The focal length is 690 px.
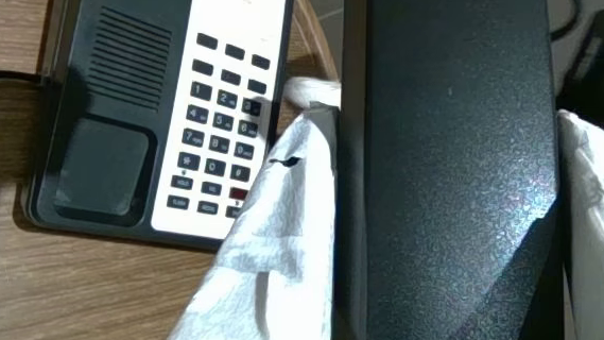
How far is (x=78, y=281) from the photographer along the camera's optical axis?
17.25 inches

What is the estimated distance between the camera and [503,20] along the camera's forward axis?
0.111 m

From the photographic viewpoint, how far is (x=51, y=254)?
0.429 m

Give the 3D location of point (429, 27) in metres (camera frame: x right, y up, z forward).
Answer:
(0.021, 0.023, 0.111)

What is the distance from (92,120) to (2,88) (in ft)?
0.183

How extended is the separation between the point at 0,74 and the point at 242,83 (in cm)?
14.8

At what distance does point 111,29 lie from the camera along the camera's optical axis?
42.5cm

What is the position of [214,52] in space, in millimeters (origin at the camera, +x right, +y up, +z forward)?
(-56, 79, 471)

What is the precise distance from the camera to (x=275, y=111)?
501 mm

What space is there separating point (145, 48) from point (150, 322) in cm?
17.8

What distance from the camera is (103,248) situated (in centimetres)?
45.2

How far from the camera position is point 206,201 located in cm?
46.5

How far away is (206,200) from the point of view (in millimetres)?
465

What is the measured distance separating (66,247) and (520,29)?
0.376m

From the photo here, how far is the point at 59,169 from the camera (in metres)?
0.409

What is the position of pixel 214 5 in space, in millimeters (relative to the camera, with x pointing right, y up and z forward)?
(-56, 111, 474)
